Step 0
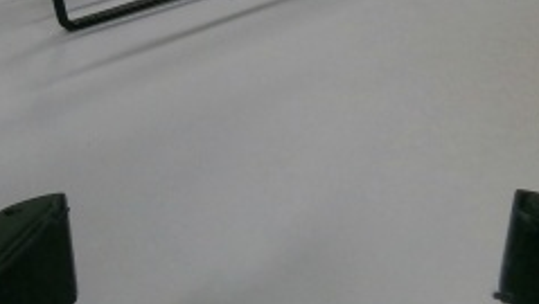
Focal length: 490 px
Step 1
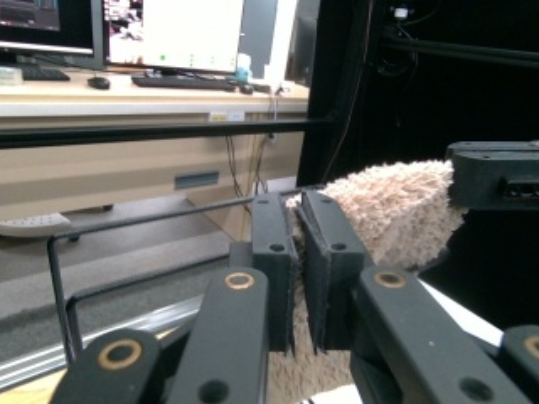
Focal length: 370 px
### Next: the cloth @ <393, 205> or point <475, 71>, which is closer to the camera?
the cloth @ <393, 205>

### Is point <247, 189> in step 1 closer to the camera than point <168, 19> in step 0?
no

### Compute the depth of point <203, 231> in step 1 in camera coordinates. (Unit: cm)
about 191.6cm

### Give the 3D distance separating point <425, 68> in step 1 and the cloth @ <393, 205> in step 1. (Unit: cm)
about 139.6cm

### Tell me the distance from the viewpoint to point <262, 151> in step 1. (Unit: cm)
about 168.5cm

